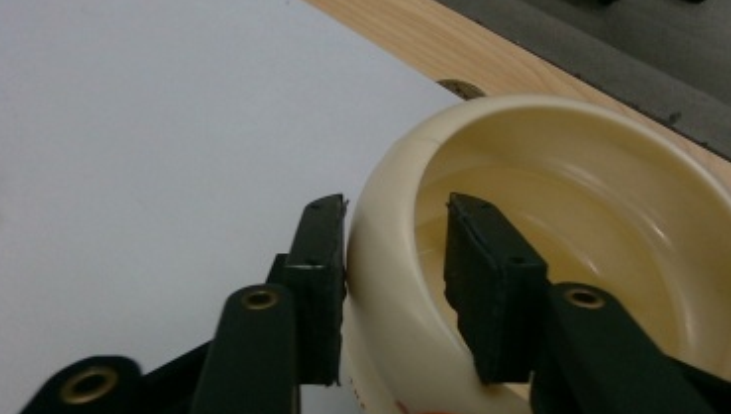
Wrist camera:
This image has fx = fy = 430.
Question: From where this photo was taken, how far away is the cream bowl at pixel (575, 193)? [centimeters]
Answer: 16.4 centimeters.

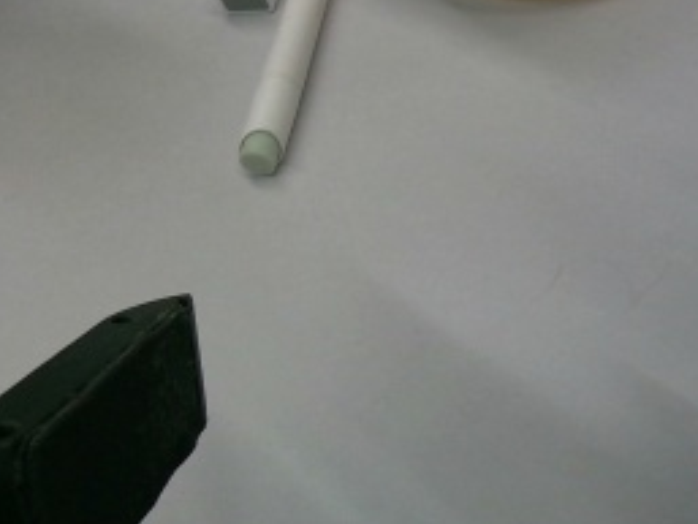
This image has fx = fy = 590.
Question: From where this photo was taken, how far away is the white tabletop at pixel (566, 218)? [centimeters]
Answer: 14.2 centimeters.

